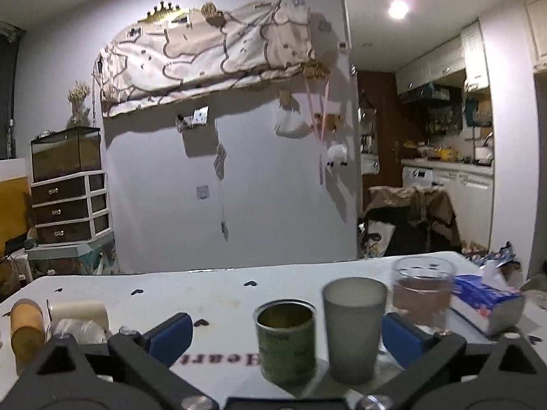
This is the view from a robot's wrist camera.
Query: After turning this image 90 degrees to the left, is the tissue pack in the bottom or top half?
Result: top
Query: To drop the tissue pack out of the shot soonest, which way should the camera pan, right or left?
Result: left
